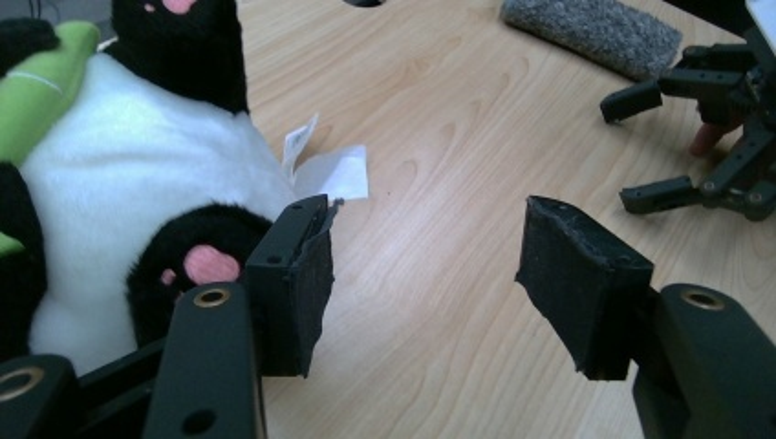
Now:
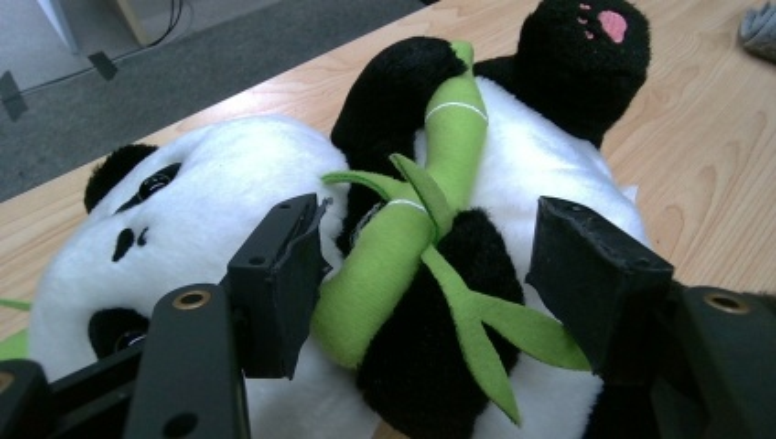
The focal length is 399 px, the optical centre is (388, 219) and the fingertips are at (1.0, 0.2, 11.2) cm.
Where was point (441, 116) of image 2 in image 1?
[3, 84]
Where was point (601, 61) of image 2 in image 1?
[159, 29]
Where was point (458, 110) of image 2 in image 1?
[15, 79]
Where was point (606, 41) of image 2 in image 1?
[164, 10]
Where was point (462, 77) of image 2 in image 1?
[51, 52]
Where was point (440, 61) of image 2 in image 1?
[19, 36]
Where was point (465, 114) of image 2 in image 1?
[20, 82]
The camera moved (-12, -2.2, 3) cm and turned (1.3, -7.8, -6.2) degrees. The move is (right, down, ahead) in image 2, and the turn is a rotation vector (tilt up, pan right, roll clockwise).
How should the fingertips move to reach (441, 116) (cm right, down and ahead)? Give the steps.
In image 1: (3, 84)
Lens distortion: small
Corrected for the turn = (3, 84) rotated by (-1.3, 7.8, 6.2) degrees = (112, 74)
Parallax in x = 112 − 441 = -329 px
Pixels from centre = 112 − 388 = -276 px
Depth = (focal length × move right − pixels from centre × move ahead) / parallax = (399 × (-12) − (-276) × 3) / (-329) = (-4788 − (-828)) / (-329) = -3960 / (-329) = 12.0 cm
Right of the camera = (x − centre x) × depth / focal length = (441 − 388) × 12.0 / 399 = 1.6 cm
Down from the camera = (y − centre y) × depth / focal length = (116 − 219) × 12.0 / 399 = -3.1 cm
From the fingertips = (right, down, depth) − fingertips = (1.6, -3.1, 12.0) − (1.0, 0.2, 11.2) = (0.6, -3.3, 0.8) cm
Would closing now pinch that exact spot? no
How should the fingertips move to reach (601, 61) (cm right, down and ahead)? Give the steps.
In image 1: (159, 29)
Lens distortion: small
Corrected for the turn = (159, 29) rotated by (-1.3, 7.8, 6.2) degrees = (247, 32)
Parallax in x = 247 − 601 = -354 px
Pixels from centre = 247 − 388 = -141 px
Depth = (focal length × move right − pixels from centre × move ahead) / parallax = (399 × (-12) − (-141) × 3) / (-354) = (-4788 − (-423)) / (-354) = -4365 / (-354) = 12.3 cm
Right of the camera = (x − centre x) × depth / focal length = (601 − 388) × 12.3 / 399 = 6.6 cm
Down from the camera = (y − centre y) × depth / focal length = (61 − 219) × 12.3 / 399 = -4.9 cm
From the fingertips = (right, down, depth) − fingertips = (6.6, -4.9, 12.3) − (1.0, 0.2, 11.2) = (5.6, -5.1, 1.1) cm
Would closing now pinch that exact spot? no
